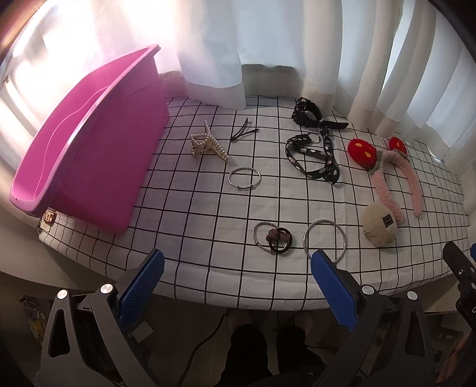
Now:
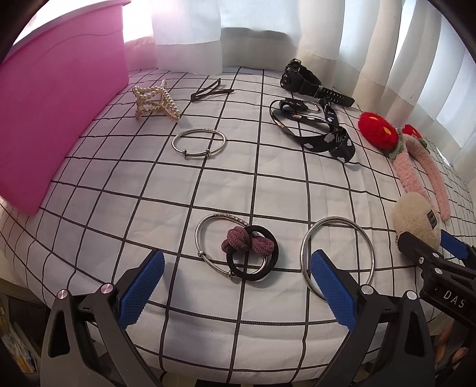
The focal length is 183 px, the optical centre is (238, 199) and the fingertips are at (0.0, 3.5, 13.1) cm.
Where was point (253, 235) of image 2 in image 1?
[280, 232]
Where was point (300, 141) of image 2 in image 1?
[305, 172]
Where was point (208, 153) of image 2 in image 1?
[251, 186]
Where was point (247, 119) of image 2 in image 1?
[271, 157]
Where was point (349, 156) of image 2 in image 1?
[335, 180]
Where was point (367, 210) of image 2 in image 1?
[344, 214]
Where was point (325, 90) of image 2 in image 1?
[324, 122]
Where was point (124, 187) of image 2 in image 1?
[205, 210]
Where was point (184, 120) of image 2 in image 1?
[231, 160]
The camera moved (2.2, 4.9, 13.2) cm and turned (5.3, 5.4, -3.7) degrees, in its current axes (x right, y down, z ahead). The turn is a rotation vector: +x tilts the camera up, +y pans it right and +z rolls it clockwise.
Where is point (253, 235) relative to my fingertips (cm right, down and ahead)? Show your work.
Match in image 1: (280, 232)
Lens distortion: too large to triangulate
Estimated depth ~ 11.9 cm
Right of the camera = (x - centre x) * depth / focal length = (253 - 238) * 11.9 / 183 = 1.0 cm
Down from the camera = (y - centre y) * depth / focal length = (235 - 199) * 11.9 / 183 = 2.3 cm
From the fingertips = (right, down, depth) - fingertips = (1.0, 2.3, 11.9) - (0.0, 3.5, 13.1) = (1.0, -1.2, -1.2) cm
Is that point where the fingertips would close? maybe
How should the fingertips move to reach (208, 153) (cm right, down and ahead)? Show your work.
Match in image 1: (251, 186)
Lens distortion: small
Corrected for the turn = (251, 186) rotated by (-5.3, -5.4, 3.7) degrees = (234, 203)
Disparity in y = 203 - 153 = 50 px
Pixels from centre = 203 - 199 = 4 px
Depth = (focal length * move down - pixels from centre * move ahead) / disparity = (183 * 4.9 - 4 * 13.2) / 50 = (896.7 - 52.8) / 50 = 843.9 / 50 = 16.9 cm
Right of the camera ~ -2.9 cm
Down from the camera ~ -4.4 cm
From the fingertips = (right, down, depth) - fingertips = (-2.9, -4.4, 16.9) - (0.0, 3.5, 13.1) = (-2.9, -7.9, 3.8) cm
Is that point where the fingertips would close? no
